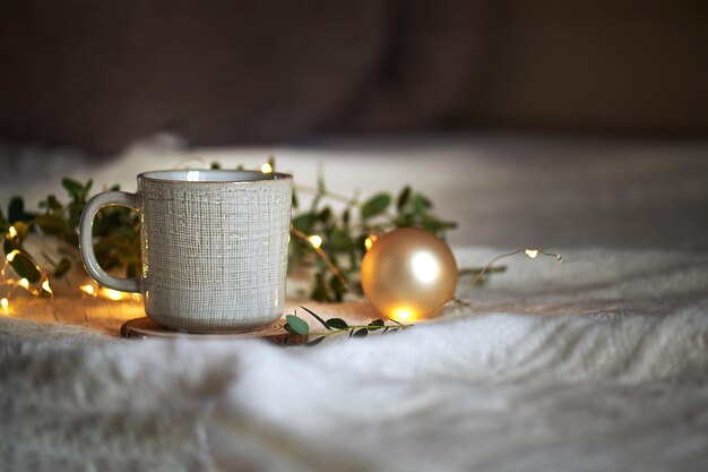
Query: what is distance of the eucalyptus branch near (337, 327) to the camera
A: 17 cm
B: 37 cm
C: 8 cm
D: 79 cm
Result: D
Query: What's the depth of the wooden coaster near (164, 333) in this frame?
A: 44 cm
B: 78 cm
Result: B
Query: From the viewpoint of this shot, is the gold ornament ball near (408, 274) under 40 cm away?
A: Yes
B: No
Result: B
Query: distance from camera to the mug rim near (213, 171)?
A: 186 cm
B: 83 cm
C: 124 cm
Result: B
